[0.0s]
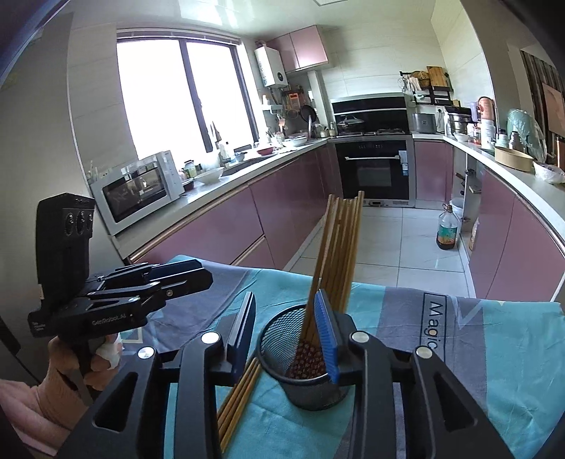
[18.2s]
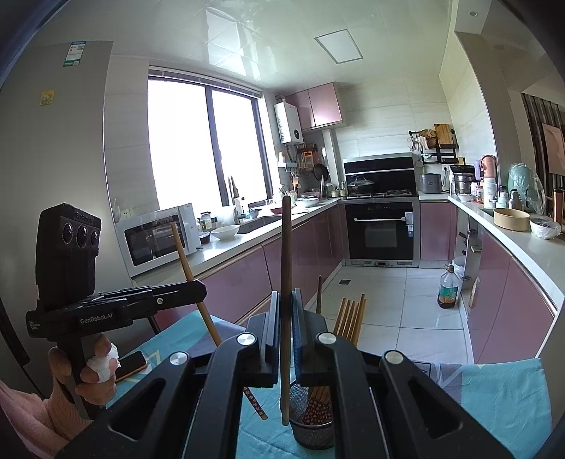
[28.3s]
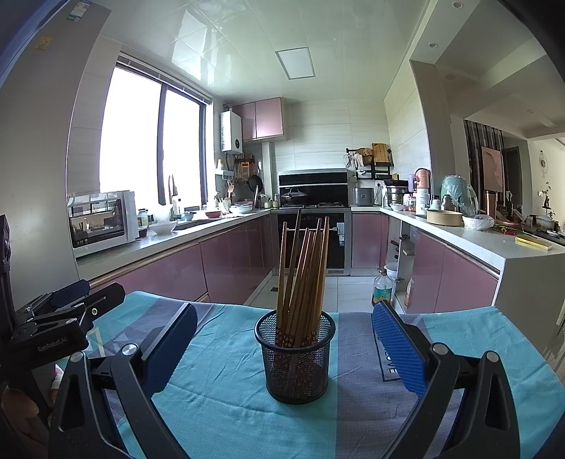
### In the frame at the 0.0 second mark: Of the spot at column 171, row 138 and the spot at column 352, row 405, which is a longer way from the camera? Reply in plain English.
The spot at column 171, row 138 is deeper.

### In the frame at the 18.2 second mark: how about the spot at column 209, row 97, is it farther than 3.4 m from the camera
No.

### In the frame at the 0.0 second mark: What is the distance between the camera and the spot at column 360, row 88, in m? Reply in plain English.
Estimated at 1.83 m.

